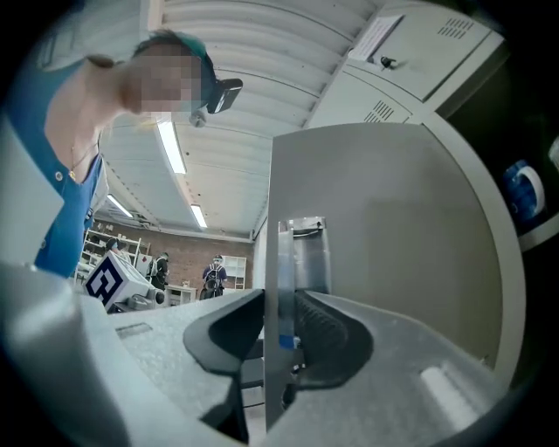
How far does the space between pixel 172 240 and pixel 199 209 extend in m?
2.85

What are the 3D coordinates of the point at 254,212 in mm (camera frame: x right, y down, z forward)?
(-725, -313, 3699)

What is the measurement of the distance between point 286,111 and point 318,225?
1.86 meters

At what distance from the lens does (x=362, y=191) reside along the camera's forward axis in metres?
0.12

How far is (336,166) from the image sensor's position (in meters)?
0.13

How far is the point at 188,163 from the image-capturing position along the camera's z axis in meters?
1.97

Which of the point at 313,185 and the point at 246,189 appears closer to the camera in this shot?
the point at 313,185

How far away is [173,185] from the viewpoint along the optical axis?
240.2 cm

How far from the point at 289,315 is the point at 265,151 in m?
2.18

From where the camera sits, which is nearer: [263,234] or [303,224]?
[303,224]

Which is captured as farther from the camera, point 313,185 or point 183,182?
point 183,182

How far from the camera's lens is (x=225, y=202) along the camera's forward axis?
3.15 meters

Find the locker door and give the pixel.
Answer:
(393,219)

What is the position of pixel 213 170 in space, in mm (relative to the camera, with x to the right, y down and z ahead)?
(-1232, -982, 2198)

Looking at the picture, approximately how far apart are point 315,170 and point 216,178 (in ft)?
8.97

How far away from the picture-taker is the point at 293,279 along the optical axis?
0.360ft

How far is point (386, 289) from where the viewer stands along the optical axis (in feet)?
0.32

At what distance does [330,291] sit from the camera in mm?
106
